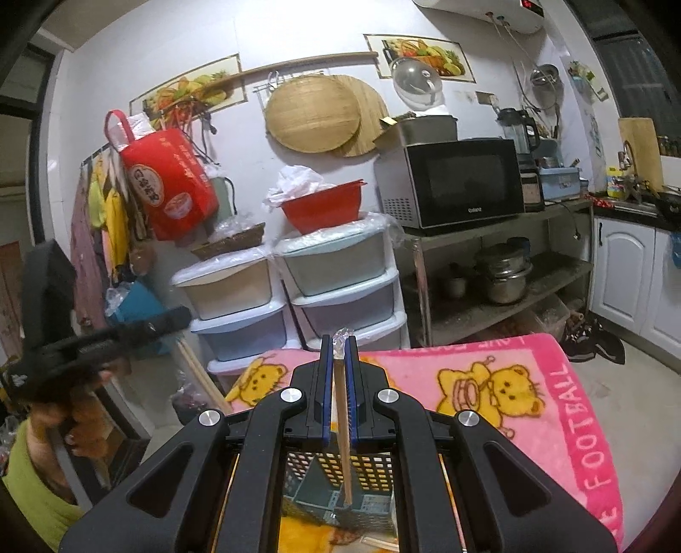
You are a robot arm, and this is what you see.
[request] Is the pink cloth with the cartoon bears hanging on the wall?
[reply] No, it is spread out flat in front of you.
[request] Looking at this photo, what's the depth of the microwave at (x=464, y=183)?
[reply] 69.3 cm
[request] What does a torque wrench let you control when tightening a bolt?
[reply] How much turning force is applied
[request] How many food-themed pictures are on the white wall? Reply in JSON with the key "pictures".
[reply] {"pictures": 2}
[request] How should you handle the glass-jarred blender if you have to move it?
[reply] Hold it upright with a steady grip and support its base, so the jar doesn't tip or knock against anything.
